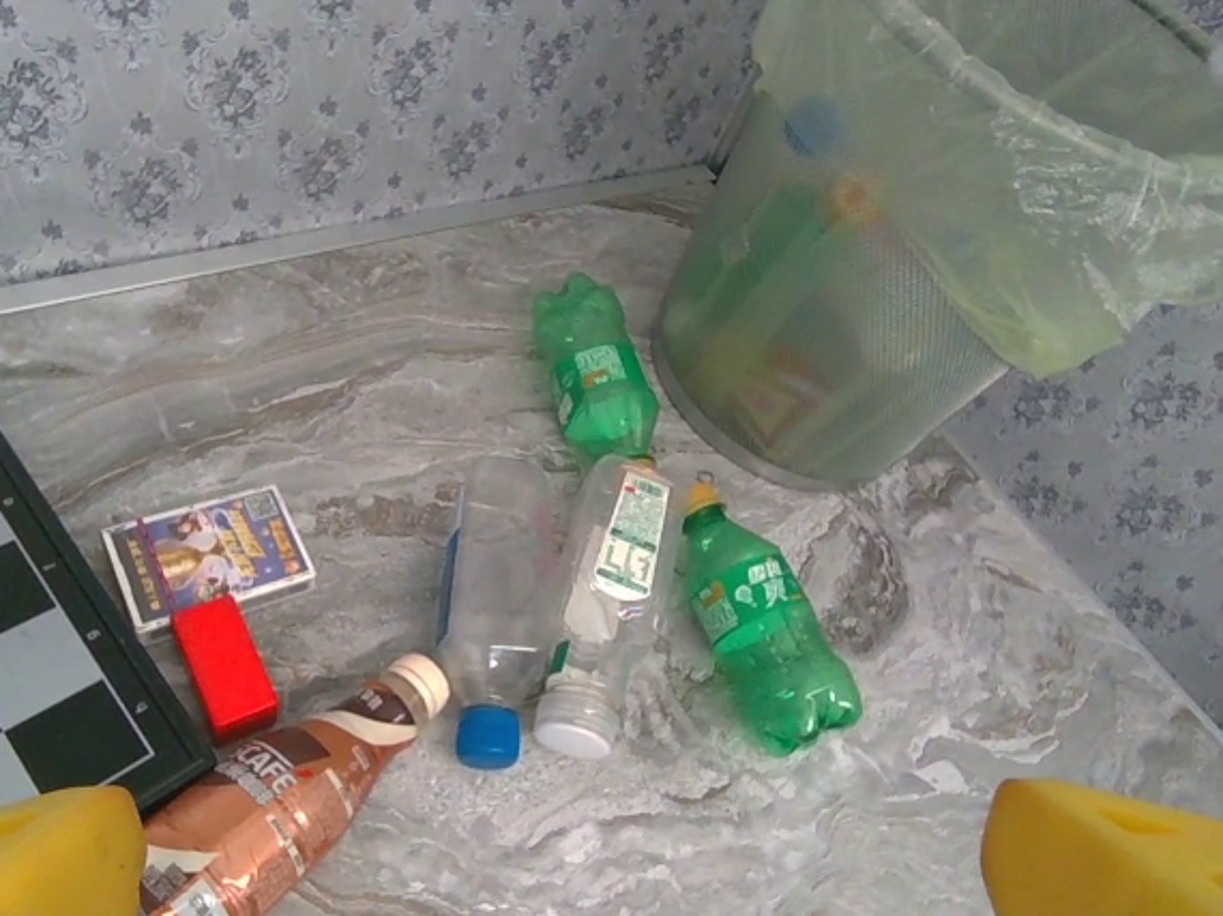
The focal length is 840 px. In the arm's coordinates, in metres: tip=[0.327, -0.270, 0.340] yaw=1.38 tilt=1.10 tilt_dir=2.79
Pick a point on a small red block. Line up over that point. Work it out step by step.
Small red block: pixel (215, 638)
Going straight down, the gripper lands: below the image
Offset right in the image ≈ -0.078 m
Offset up in the image ≈ 0.156 m
Image right, in the arm's axes = (cos(yaw), sin(yaw)) = (cos(1.38), sin(1.38)) = (0.190, 0.982)
Image up, in the arm's axes = (-sin(yaw), cos(yaw)) = (-0.982, 0.190)
Move = offset right × image right + offset up × image up = -0.078 × (0.190, 0.982) + 0.156 × (-0.982, 0.190) = (-0.168, -0.047) m
Target = tip + move = (0.327, -0.270) + (-0.168, -0.047) = (0.159, -0.317) m
Distance to move = √((-0.168)² + (-0.047)²) = 0.174 m
Already lined up (within 0.02 m)? 0.174 ≥ 0.02, so no
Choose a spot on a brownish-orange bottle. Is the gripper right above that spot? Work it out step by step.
Brownish-orange bottle: pixel (239, 837)
Going straight down, the gripper lands: below the image
Offset right in the image ≈ -0.048 m
Offset up in the image ≈ 0.062 m
Image right, in the arm's axes = (cos(yaw), sin(yaw)) = (cos(1.38), sin(1.38)) = (0.190, 0.982)
Image up, in the arm's axes = (-sin(yaw), cos(yaw)) = (-0.982, 0.190)
Move = offset right × image right + offset up × image up = -0.048 × (0.190, 0.982) + 0.062 × (-0.982, 0.190) = (-0.070, -0.035) m
Target = tip + move = (0.327, -0.270) + (-0.070, -0.035) = (0.257, -0.305) m
Distance to move = √((-0.070)² + (-0.035)²) = 0.078 m
Lined up (within 0.02 m)? 0.078 ≥ 0.02, so no
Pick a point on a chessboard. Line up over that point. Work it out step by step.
Chessboard: pixel (5, 685)
Going straight down, the gripper lands: below the image
Offset right in the image ≈ -0.151 m
Offset up in the image ≈ 0.117 m
Image right, in the arm's axes = (cos(yaw), sin(yaw)) = (cos(1.38), sin(1.38)) = (0.190, 0.982)
Image up, in the arm's axes = (-sin(yaw), cos(yaw)) = (-0.982, 0.190)
Move = offset right × image right + offset up × image up = -0.151 × (0.190, 0.982) + 0.117 × (-0.982, 0.190) = (-0.144, -0.126) m
Target = tip + move = (0.327, -0.270) + (-0.144, -0.126) = (0.183, -0.396) m
Distance to move = √((-0.144)² + (-0.126)²) = 0.191 m
Already lined up (within 0.02 m)? 0.191 ≥ 0.02, so no
